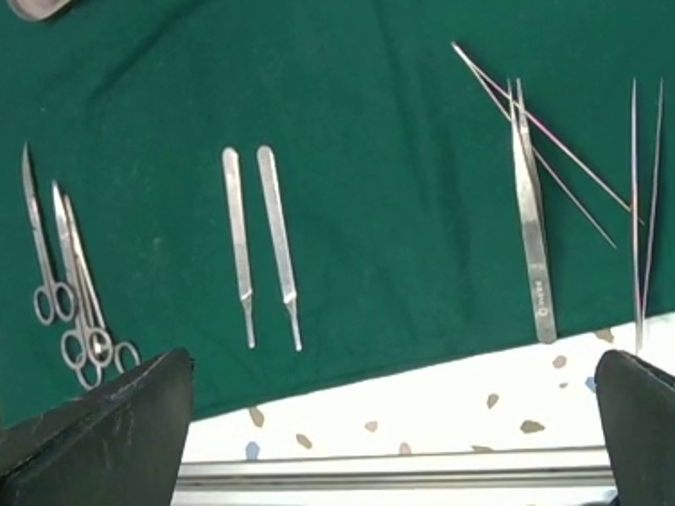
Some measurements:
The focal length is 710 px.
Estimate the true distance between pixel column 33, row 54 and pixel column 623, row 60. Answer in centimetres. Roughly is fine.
40 centimetres.
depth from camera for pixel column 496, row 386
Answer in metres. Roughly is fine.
0.37 metres.
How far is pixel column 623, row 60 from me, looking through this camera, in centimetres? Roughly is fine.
32 centimetres.
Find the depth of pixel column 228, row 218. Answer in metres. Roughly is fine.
0.45 metres.
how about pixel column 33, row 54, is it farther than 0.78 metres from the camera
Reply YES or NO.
NO.
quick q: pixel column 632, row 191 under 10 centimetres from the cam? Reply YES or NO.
NO.
